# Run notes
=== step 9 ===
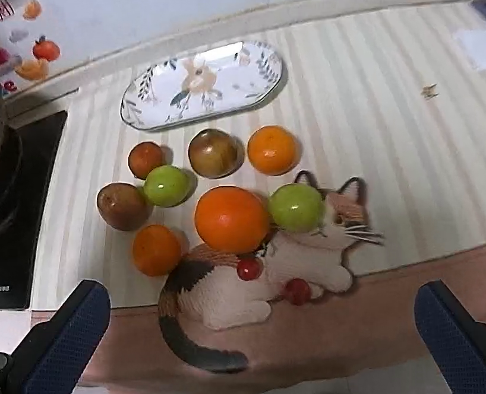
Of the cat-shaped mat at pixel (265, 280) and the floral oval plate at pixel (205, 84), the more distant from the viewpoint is the floral oval plate.
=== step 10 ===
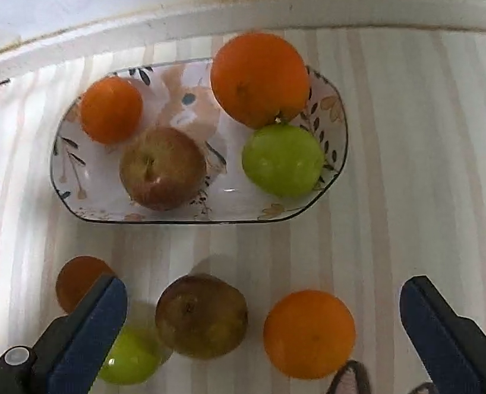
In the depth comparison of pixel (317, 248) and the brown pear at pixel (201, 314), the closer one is the brown pear at pixel (201, 314).
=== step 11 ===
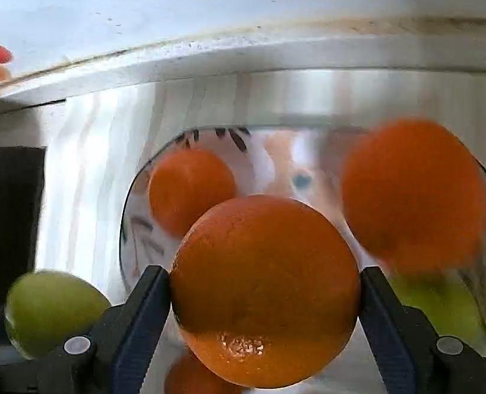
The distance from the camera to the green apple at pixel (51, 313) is fifteen centimetres.
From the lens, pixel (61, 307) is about fifteen centimetres away.
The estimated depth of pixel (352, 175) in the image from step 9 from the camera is forty-six centimetres.
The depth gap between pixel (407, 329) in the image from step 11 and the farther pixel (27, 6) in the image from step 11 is thirteen centimetres.
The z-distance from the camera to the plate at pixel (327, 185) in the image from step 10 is twenty-eight centimetres.
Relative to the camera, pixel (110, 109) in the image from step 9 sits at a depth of sixty-four centimetres.
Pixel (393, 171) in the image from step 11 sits sixteen centimetres from the camera.
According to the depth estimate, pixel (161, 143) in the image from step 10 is twenty-six centimetres from the camera.
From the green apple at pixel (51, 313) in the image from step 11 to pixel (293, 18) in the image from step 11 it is twenty-two centimetres.
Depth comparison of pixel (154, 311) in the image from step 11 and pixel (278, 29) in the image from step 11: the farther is pixel (278, 29) in the image from step 11.
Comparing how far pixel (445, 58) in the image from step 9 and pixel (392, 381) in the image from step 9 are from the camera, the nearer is pixel (445, 58) in the image from step 9.
